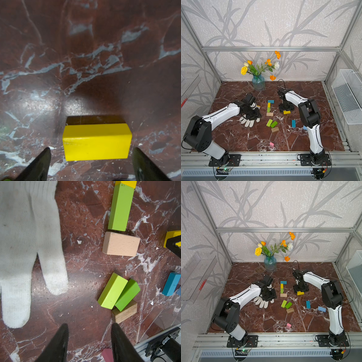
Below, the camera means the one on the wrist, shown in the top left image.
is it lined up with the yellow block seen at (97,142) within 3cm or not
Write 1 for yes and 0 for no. 1
